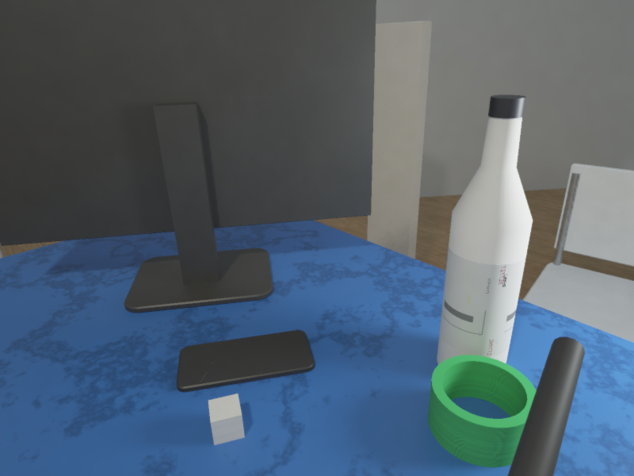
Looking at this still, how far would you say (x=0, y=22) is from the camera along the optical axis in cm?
53.8

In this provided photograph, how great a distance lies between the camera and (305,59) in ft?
1.997

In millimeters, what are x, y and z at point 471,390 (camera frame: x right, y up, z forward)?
(164, -162, 466)

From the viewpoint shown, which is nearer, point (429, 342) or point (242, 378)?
point (242, 378)

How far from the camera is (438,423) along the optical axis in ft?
1.349

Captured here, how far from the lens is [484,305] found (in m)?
0.443

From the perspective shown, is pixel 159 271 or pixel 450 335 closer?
pixel 450 335

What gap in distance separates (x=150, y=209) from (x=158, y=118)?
5.65 inches

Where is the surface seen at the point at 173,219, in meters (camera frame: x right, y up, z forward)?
(-0.211, 0.027, 0.643)

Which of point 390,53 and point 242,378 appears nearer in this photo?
point 242,378

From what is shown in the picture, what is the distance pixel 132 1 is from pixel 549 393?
0.612 m

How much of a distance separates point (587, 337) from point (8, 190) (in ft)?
2.631

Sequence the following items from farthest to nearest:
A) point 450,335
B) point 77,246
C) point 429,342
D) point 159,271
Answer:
point 77,246, point 159,271, point 429,342, point 450,335

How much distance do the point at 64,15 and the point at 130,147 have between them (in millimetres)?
173

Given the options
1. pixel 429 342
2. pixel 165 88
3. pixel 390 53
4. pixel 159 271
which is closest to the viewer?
pixel 429 342

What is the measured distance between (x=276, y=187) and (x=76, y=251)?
1.435ft

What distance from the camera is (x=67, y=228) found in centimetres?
65.1

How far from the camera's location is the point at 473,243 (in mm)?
424

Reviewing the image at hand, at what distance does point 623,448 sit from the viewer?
1.332 ft

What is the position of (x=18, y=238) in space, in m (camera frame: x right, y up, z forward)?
(-0.438, -0.001, 0.645)

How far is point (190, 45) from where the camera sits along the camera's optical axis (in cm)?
58.0

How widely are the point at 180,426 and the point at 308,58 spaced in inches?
19.13

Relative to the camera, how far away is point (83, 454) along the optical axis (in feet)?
1.366
